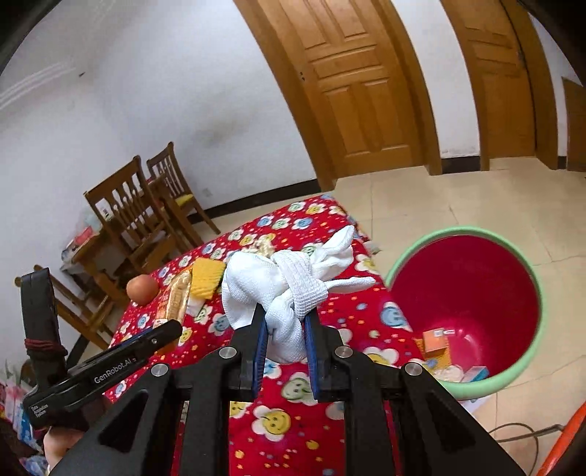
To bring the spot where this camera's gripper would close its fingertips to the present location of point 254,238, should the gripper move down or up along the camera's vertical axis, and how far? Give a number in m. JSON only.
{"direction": "up", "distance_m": 0.061}

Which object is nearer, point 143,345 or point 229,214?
point 143,345

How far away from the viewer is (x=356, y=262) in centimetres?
28.1

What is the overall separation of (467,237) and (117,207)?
133.3 centimetres

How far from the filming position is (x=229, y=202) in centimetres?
213.7

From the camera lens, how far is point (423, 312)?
1.165ft

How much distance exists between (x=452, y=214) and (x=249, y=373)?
1343mm

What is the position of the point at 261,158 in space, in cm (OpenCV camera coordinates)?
(-21.6, -75.0, 173.5)

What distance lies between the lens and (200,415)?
4.6cm

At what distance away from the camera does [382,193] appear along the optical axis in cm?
143.0

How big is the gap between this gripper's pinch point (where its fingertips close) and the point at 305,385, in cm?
10.6

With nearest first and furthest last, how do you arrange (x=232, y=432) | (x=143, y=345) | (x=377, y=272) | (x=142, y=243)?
1. (x=143, y=345)
2. (x=232, y=432)
3. (x=377, y=272)
4. (x=142, y=243)

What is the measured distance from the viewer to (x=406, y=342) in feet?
0.582

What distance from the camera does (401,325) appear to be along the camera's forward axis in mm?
196

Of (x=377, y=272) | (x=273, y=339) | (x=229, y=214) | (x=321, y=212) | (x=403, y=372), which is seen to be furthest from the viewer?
(x=229, y=214)

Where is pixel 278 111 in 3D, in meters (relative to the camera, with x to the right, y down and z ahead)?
(-0.070, -1.009, 1.420)

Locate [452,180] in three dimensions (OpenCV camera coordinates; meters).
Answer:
(1.144, -0.489, 1.221)

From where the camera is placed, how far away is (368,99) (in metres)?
1.328

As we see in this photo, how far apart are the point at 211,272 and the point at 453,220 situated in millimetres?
1211

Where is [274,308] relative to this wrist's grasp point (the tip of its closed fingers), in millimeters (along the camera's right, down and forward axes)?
(-8, -10, -27)

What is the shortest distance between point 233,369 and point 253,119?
179.0 cm

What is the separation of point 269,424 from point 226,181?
2.063 m

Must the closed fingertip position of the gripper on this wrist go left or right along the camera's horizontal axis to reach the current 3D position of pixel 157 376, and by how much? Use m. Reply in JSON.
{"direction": "left", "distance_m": 0.046}

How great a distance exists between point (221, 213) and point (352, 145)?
4.713ft

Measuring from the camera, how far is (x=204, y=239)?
1.987m

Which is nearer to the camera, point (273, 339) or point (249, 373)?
point (249, 373)

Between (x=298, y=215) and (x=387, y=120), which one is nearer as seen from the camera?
(x=298, y=215)
